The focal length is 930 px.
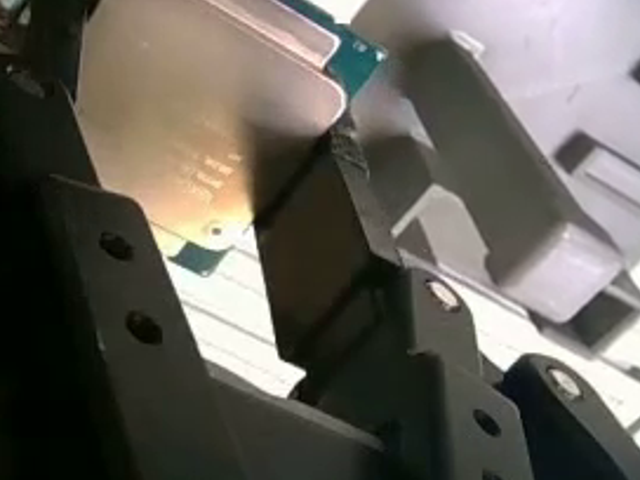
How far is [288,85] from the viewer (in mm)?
142

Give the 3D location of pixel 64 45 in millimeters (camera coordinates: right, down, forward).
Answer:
(-35, -26, 122)

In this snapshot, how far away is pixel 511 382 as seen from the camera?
122mm

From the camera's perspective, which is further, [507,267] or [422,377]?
[507,267]

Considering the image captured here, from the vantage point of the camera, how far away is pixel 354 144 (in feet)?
0.505

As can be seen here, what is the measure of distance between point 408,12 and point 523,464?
0.304m

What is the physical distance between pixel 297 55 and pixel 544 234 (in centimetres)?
15.6

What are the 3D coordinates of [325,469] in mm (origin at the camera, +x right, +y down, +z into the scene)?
(0, 21, 88)

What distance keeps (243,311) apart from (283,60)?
1.085ft

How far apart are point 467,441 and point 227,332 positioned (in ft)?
1.250

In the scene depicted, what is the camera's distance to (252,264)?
44.7 centimetres

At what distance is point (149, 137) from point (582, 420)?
0.236 ft

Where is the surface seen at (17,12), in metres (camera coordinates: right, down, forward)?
(-0.112, -0.084, 0.328)

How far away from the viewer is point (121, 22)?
0.131 meters

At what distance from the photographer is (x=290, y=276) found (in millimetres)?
144

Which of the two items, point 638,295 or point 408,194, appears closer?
point 408,194

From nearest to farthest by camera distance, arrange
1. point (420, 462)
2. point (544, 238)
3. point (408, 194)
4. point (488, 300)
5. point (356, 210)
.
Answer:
point (420, 462), point (356, 210), point (544, 238), point (408, 194), point (488, 300)

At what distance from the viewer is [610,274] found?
28.9 cm

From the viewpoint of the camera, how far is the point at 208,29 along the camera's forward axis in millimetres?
134

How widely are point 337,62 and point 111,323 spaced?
7.9cm

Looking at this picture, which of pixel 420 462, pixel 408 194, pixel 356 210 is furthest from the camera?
pixel 408 194

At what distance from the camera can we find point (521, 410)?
0.120 m
